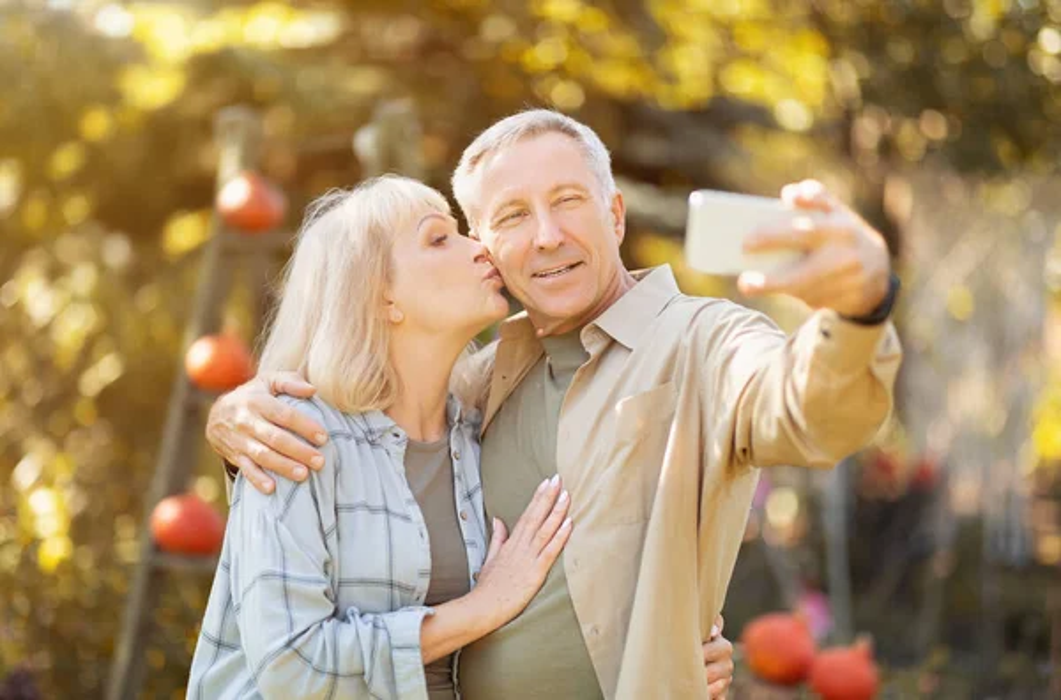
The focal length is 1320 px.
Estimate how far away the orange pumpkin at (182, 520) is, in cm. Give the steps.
Edge pixels: (149, 525), (224, 525)
Actual span ≈ 23.7 cm
Span in the image = 224 - 149 = 75 px
Depth = focal length × actual span / span in the image = 1320 × 23.7 / 75 = 417.1 cm
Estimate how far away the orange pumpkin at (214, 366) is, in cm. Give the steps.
Edge pixels: (183, 364), (252, 364)
Actual span ≈ 22.4 cm
Span in the image = 252 - 183 = 69 px
Depth = focal length × actual span / span in the image = 1320 × 22.4 / 69 = 428.5 cm
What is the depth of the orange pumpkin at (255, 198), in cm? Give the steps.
Edge pixels: (215, 202), (286, 202)
Actual span ≈ 23.9 cm
Span in the image = 286 - 215 = 71 px
Depth = focal length × actual span / span in the image = 1320 × 23.9 / 71 = 444.3 cm
